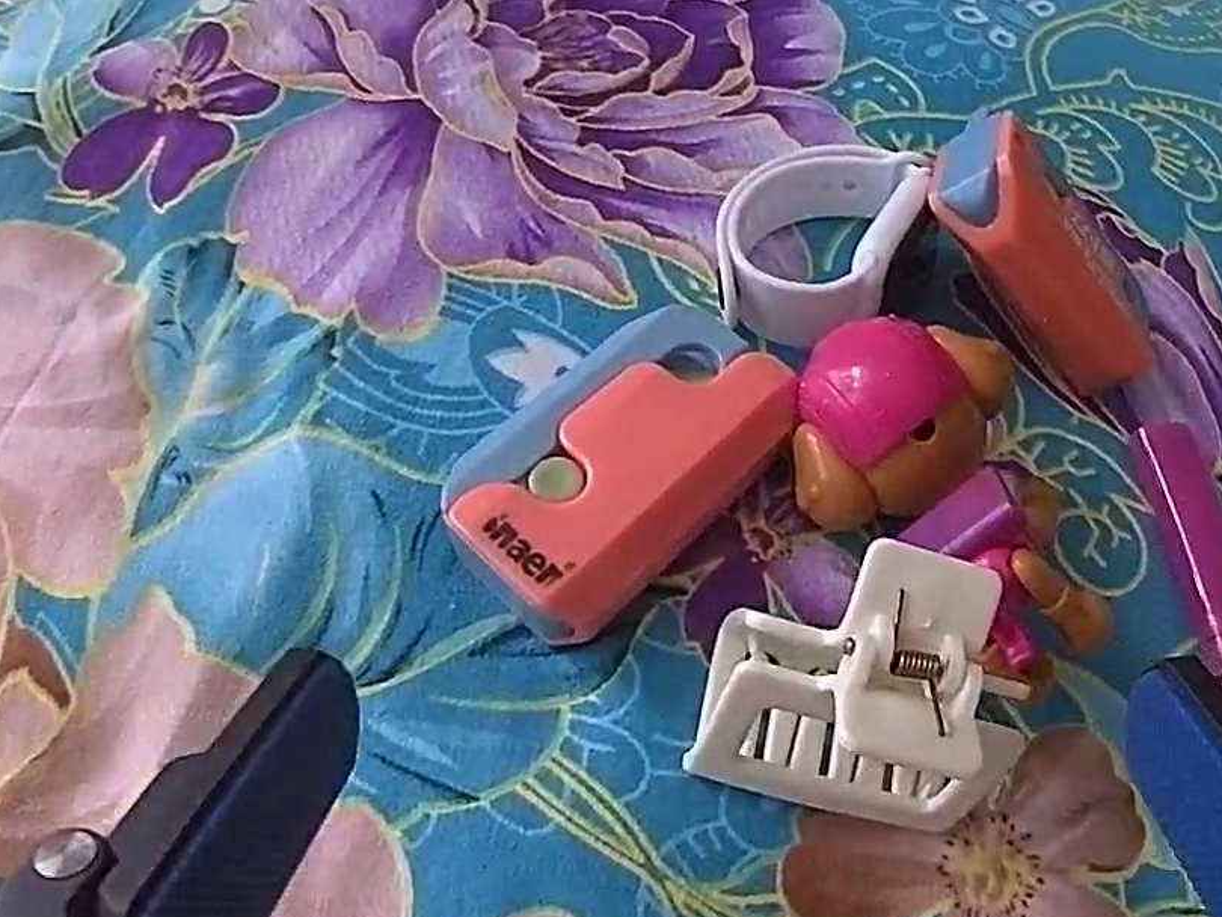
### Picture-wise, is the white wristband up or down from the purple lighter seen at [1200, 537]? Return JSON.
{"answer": "up"}

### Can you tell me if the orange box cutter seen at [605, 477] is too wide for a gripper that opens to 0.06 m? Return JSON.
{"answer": false}

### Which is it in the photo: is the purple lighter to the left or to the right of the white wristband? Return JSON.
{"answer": "right"}

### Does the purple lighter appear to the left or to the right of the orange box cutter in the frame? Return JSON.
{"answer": "right"}

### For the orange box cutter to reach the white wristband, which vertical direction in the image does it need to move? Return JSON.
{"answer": "up"}

